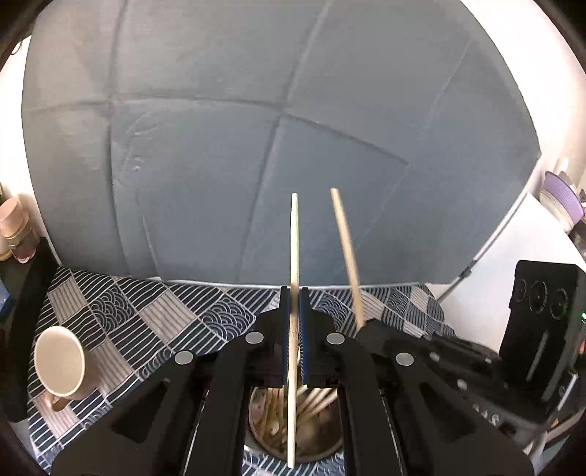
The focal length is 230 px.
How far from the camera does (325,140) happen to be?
247 millimetres

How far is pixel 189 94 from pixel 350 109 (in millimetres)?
178

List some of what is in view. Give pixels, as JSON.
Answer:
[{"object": "chopstick", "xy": [294, 238]}, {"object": "holder", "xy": [317, 432]}]

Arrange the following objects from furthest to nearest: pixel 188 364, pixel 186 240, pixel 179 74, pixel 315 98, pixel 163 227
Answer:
pixel 186 240
pixel 163 227
pixel 315 98
pixel 179 74
pixel 188 364

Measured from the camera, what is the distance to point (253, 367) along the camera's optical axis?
0.223 ft

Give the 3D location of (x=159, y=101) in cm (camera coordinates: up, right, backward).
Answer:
(14.2, -13.7, -17.1)

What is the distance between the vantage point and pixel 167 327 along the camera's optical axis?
305 millimetres

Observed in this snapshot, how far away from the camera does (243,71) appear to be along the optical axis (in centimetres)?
17.4

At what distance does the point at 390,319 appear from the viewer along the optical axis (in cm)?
48.1

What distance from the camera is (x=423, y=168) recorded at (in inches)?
11.99

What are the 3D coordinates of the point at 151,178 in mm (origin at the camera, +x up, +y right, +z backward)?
(73, -171, -230)

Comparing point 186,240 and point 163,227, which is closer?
point 163,227

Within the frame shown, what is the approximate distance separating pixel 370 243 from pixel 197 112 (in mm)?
353

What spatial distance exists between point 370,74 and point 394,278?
0.485 metres

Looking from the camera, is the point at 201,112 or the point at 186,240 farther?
the point at 186,240

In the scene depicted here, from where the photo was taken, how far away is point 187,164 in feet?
0.759

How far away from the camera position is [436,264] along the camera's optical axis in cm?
55.4

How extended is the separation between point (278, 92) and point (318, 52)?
0.063 m
